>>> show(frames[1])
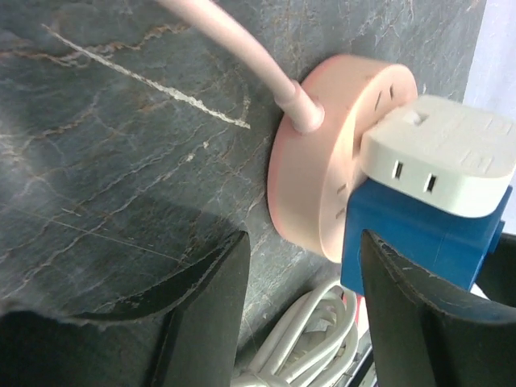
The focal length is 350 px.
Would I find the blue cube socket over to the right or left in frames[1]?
right

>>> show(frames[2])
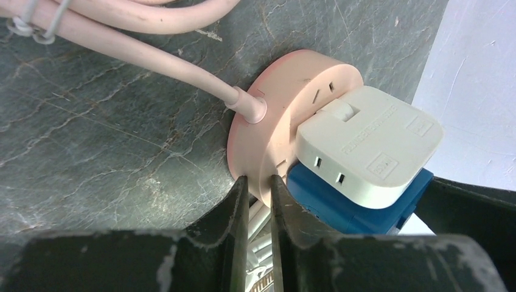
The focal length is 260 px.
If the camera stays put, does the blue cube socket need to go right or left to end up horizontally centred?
left

